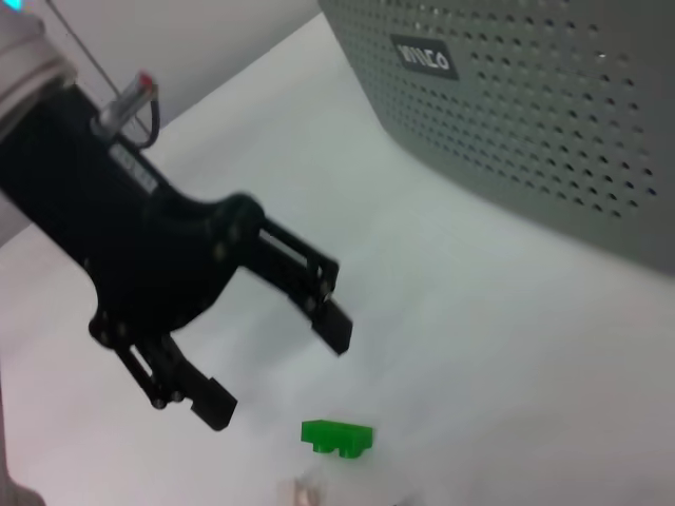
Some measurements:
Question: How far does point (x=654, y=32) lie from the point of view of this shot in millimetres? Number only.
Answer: 202

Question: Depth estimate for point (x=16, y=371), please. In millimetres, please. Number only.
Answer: 517

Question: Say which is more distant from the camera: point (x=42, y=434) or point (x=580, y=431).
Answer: point (x=42, y=434)

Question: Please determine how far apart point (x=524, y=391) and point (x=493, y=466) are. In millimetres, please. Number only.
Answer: 37

